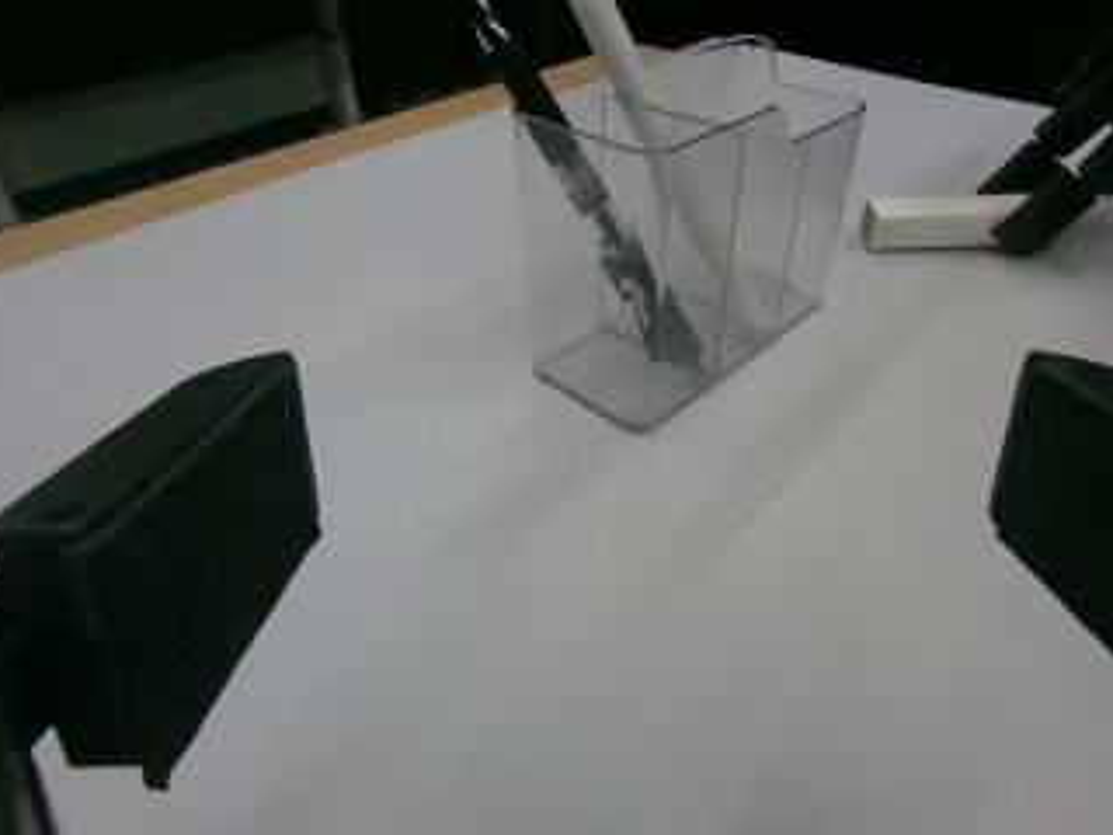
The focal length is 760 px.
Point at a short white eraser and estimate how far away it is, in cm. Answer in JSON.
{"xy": [906, 220], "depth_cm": 36.2}
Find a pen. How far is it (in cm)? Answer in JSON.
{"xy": [666, 332], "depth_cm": 24.9}
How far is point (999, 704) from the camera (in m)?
0.19
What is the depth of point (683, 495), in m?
0.25
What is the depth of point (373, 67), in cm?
205.0
